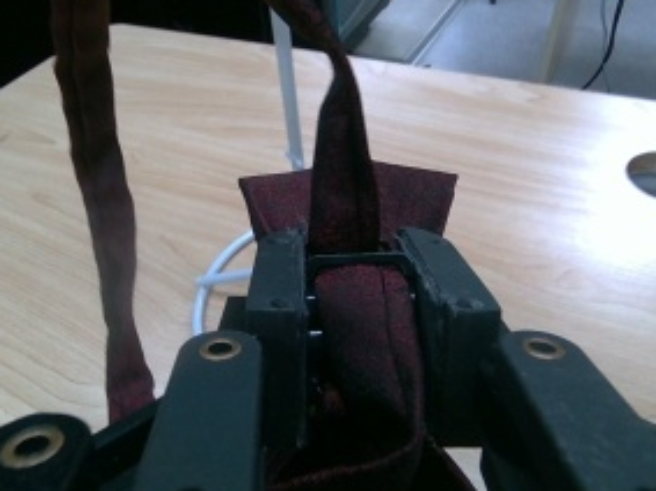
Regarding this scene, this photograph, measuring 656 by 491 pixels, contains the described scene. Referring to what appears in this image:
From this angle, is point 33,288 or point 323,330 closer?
point 323,330

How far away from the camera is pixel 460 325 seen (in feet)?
0.256

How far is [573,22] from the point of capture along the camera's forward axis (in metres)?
1.462

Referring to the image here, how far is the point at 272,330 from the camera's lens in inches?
3.01

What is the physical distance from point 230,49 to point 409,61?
4.517ft

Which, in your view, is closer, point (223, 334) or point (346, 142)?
point (223, 334)

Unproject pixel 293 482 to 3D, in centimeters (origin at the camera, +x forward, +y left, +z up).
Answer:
(7.5, 0.5, -3.5)

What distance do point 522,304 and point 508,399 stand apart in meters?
0.200

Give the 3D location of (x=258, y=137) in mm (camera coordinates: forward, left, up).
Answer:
(370, 51, 79)

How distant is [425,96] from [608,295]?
0.205m

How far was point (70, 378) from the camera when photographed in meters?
0.246

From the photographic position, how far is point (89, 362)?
0.251 metres

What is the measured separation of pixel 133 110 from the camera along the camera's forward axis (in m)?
0.413

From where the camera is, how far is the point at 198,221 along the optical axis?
0.315 metres

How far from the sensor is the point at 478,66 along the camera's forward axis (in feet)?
5.494

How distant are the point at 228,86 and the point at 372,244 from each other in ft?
1.141

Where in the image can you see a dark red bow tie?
(348, 216)

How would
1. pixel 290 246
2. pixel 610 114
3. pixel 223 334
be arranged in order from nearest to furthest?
pixel 223 334, pixel 290 246, pixel 610 114
